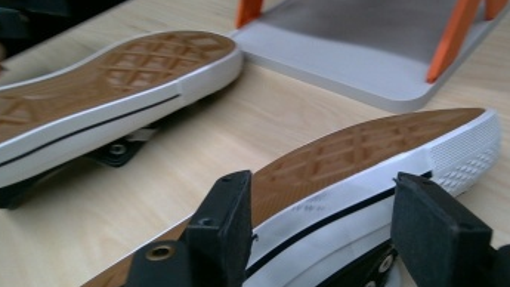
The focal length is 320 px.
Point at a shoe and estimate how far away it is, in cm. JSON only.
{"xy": [51, 117], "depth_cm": 21.7}
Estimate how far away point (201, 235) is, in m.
0.07
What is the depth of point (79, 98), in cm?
23.3
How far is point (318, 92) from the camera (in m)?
0.29
